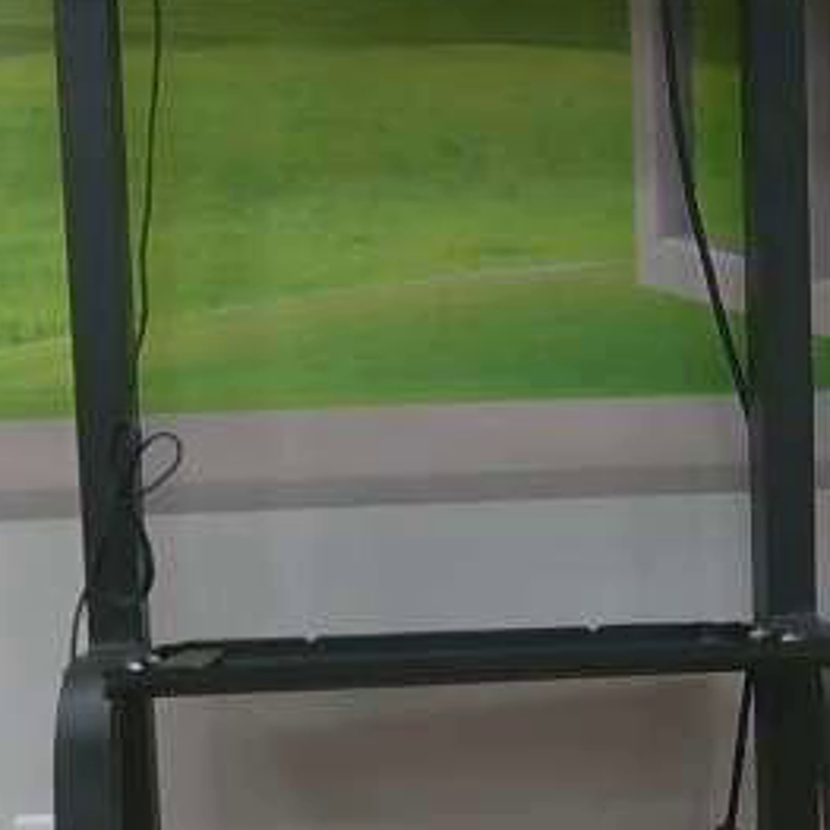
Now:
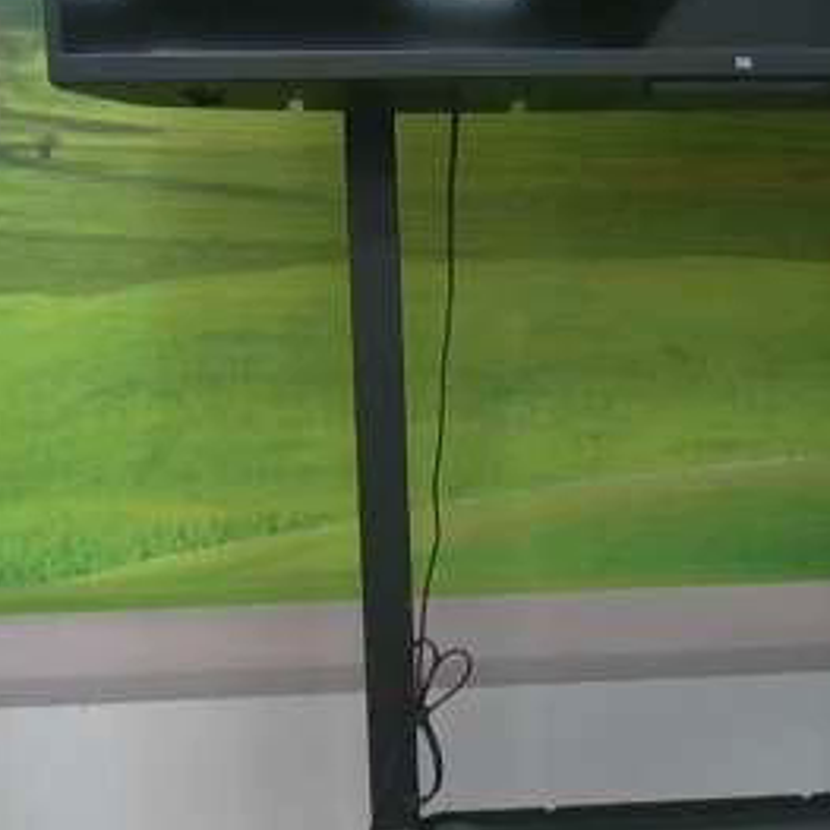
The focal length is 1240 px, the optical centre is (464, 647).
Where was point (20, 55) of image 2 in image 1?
out of view
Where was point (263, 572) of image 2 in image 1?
[4, 386]
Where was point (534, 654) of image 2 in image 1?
[299, 476]
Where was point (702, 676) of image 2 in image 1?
[481, 502]
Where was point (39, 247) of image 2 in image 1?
out of view
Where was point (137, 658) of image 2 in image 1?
out of view
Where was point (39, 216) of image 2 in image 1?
out of view
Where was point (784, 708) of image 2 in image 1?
[571, 537]
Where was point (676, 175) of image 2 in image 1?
out of view
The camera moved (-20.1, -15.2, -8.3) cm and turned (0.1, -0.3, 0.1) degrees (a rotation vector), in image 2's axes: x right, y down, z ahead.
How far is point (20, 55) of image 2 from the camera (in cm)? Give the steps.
Match in image 1: out of view, so can't triangulate
Estimated depth ≈ 108.4 cm
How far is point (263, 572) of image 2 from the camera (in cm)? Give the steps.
Match in image 1: (4, 386)
Lens distortion: small
Without the rotation = (4, 386) rotated by (-0.1, 0.3, -0.1) degrees = (11, 390)
Disparity in x = 11 - 263 = -252 px
Pixels from centre = 11 - 464 = -453 px
Depth = (focal length * move right - pixels from centre * move ahead) / disparity = (1240 * (-20.1) - (-453) * (-8.3)) / (-252) = (-24924 - 3759.9) / (-252) = -28683.9 / (-252) = 113.8 cm
